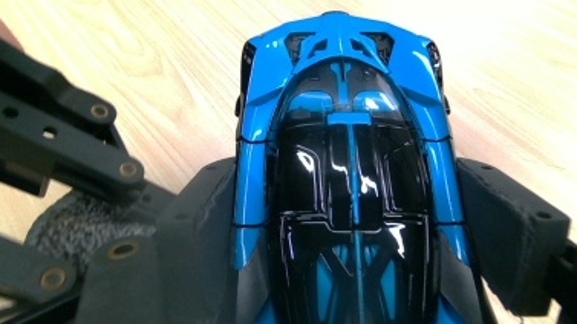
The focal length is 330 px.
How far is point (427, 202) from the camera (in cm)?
8.1
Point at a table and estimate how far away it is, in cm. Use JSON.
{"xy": [542, 75], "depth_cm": 24.8}
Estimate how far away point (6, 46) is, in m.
0.095
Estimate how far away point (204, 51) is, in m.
0.274
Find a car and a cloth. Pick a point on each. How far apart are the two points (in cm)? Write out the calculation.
Car: at (351, 190), depth ~ 7.8 cm
Cloth: at (75, 222), depth ~ 10.2 cm
Offset across the image ~ 8.3 cm
Depth offset = 10.2 - 7.8 = 2.4 cm
Distance = sqrt(offset across the image**2 + depth offset**2) = sqrt(8.3**2 + 2.4**2) = 8.6 cm
